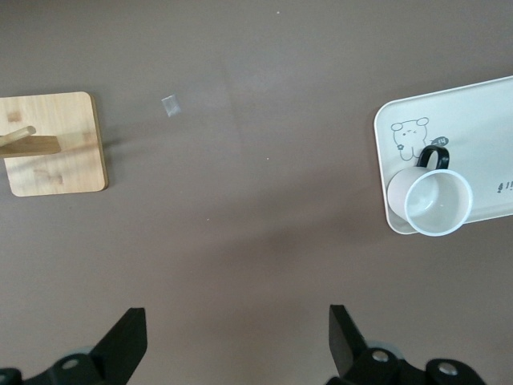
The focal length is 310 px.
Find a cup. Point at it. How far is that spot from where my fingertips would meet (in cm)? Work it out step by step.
Where the fingertips would meet: at (239, 313), depth ≈ 16.4 cm
Cup: at (434, 200), depth ≈ 51.4 cm
Ahead = object depth − fingertip depth = 51.4 − 16.4 = 35.0 cm
Right of the fingertips ≈ 30.2 cm
Down from the fingertips ≈ -5.5 cm
Total distance = √(ahead² + right² + down²) = √(35.0² + 30.2² + (-5.5)²) = 46.6 cm
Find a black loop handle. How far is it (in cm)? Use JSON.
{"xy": [442, 164], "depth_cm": 42.9}
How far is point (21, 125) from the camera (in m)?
0.50
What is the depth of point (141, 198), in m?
0.52
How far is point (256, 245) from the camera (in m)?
0.54
